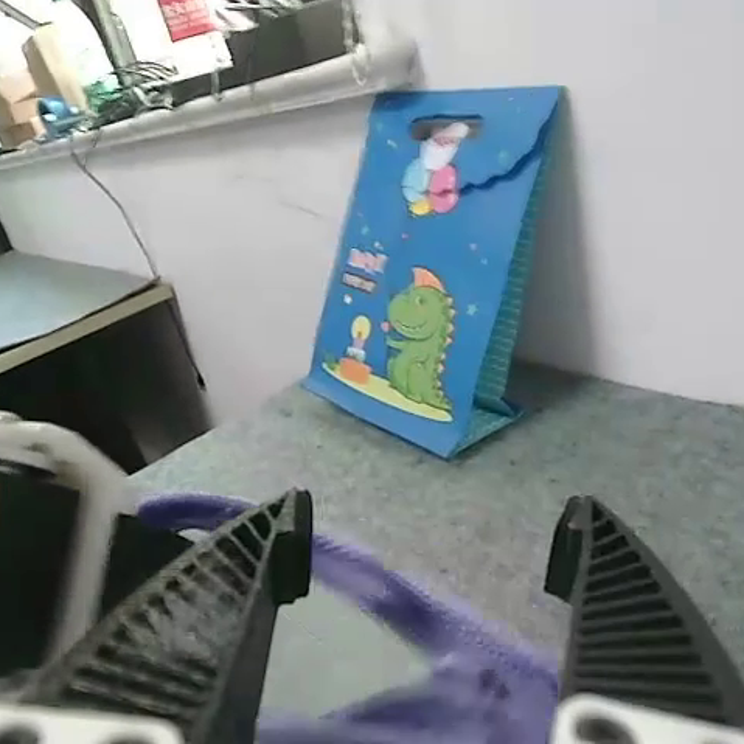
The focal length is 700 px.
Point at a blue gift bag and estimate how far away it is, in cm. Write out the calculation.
Location: (445, 264)
Endpoints: (406, 439), (454, 90)
Apparent size = √((454 - 406)² + (439 - 90)²) = 352 px
Physical size ≈ 26.7 cm
Distance from the camera = focal length · physical size / apparent size = 700 · 26.7 / 352 = 53.1 cm
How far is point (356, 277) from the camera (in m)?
0.591
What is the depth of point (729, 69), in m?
0.391
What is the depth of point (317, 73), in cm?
62.3
